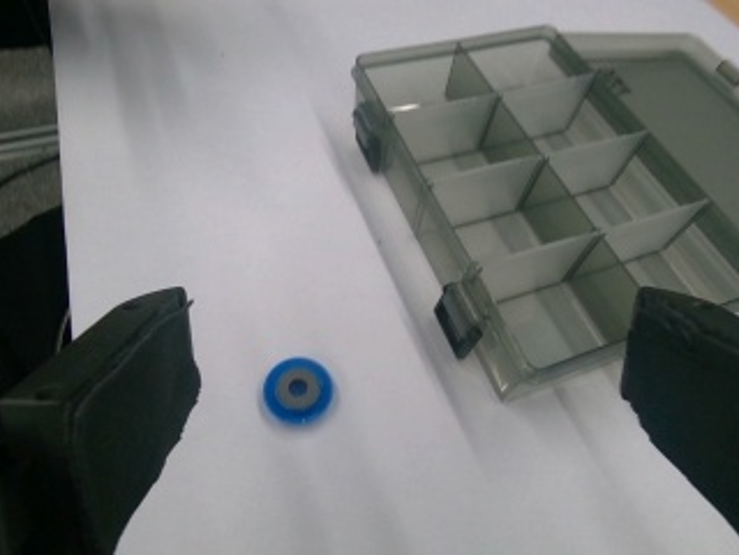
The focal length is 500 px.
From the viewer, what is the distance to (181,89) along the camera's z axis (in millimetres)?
315

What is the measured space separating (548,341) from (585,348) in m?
0.018

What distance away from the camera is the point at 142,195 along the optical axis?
0.268 meters

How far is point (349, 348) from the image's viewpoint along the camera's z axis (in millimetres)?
230

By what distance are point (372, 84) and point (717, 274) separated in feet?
0.687

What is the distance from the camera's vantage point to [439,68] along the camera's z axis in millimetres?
299

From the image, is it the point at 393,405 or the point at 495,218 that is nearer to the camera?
the point at 393,405

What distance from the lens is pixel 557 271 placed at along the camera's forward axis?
0.794ft

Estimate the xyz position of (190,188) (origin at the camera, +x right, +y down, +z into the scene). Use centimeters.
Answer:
(-9.8, -4.9, 27.3)

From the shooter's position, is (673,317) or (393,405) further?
(393,405)

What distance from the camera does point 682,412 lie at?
0.073 meters

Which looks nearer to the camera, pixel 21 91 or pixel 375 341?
pixel 375 341

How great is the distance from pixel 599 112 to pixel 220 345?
248 millimetres

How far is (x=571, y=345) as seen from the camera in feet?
0.784

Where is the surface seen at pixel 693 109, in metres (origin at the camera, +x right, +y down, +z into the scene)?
(0.212, -0.109, 0.329)

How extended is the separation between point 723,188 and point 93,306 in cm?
34.5

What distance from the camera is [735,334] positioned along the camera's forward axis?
2.70 inches
